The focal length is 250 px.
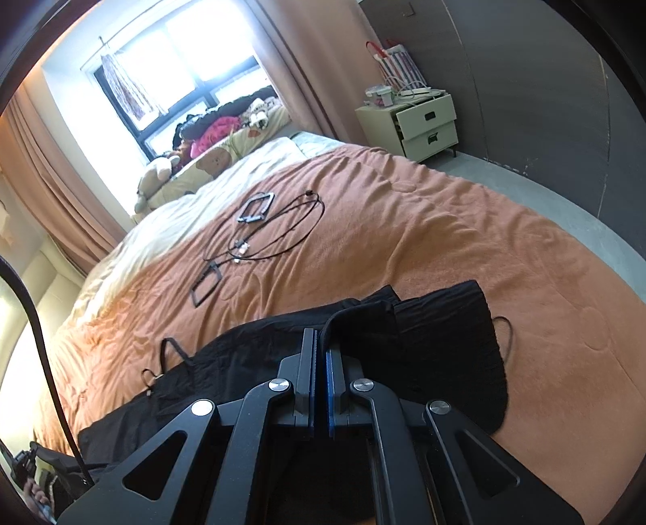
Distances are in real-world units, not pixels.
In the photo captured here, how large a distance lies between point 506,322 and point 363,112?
4.389 ft

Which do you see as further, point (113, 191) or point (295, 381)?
point (113, 191)

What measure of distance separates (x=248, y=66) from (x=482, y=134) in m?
1.914

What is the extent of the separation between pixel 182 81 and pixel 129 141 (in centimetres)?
70.0

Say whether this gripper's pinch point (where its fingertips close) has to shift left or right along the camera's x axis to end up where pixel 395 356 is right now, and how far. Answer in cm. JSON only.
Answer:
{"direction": "right", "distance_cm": 4.3}

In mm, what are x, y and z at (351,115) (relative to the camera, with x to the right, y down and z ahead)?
(179, -864, 1184)

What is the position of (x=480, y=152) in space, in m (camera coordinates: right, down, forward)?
(0.955, -0.718, 1.148)

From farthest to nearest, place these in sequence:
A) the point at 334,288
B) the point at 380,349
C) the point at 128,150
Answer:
1. the point at 128,150
2. the point at 334,288
3. the point at 380,349

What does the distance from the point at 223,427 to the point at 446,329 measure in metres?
0.135

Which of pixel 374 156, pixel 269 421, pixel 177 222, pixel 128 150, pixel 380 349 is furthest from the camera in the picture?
pixel 128 150

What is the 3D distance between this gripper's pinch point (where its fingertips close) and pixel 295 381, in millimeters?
45

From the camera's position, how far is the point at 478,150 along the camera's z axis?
1150 millimetres

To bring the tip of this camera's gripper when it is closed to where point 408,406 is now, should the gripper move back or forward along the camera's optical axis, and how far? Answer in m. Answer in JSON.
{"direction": "back", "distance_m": 0.059}

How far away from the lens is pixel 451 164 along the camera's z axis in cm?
124.9

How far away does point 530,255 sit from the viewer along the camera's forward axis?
221mm

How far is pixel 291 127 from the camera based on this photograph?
1231mm

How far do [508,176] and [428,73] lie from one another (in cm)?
74.5

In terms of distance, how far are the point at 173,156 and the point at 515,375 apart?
5.440 feet

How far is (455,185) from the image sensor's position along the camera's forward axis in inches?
13.09

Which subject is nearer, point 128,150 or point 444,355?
point 444,355

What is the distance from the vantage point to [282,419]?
0.068m

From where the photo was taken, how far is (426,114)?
103.7 centimetres

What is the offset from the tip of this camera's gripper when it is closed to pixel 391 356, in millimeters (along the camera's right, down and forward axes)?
(41, 11, 7)

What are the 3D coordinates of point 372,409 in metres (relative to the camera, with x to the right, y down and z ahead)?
(0.016, 0.041, 0.067)

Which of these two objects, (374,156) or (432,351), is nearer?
(432,351)

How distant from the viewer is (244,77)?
1636 millimetres

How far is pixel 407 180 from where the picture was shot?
0.374m
